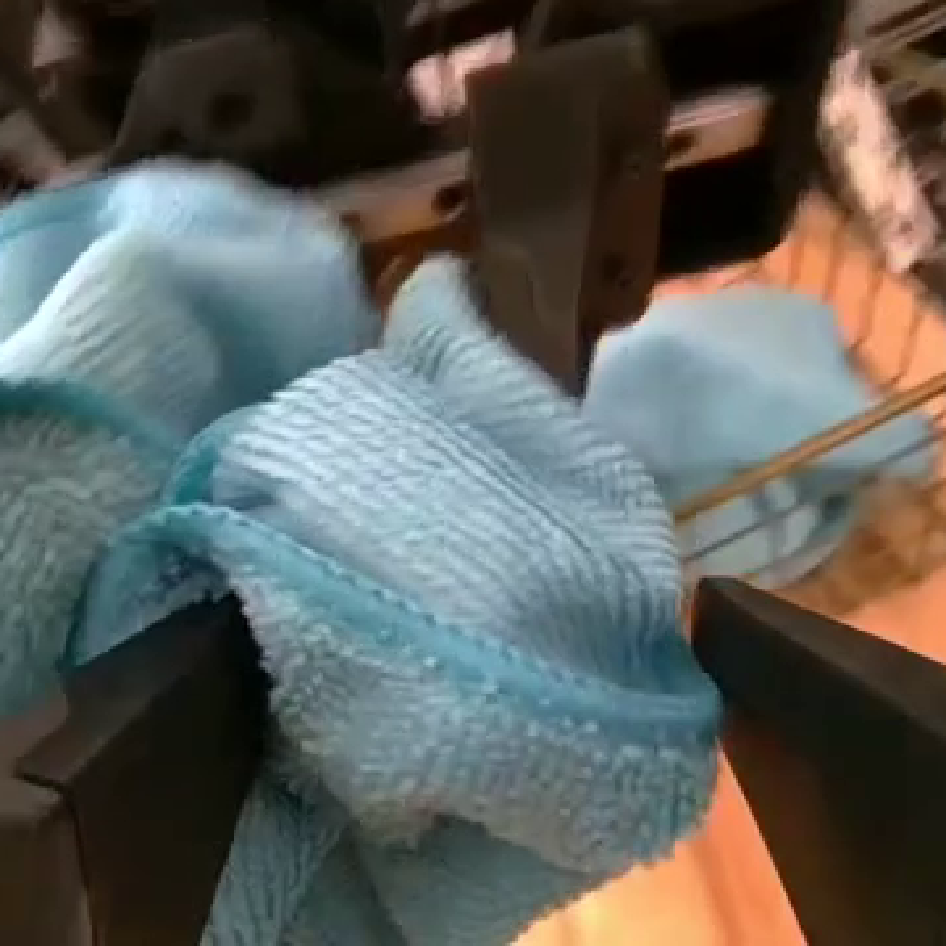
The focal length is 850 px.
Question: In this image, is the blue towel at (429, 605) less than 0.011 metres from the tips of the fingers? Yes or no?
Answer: no

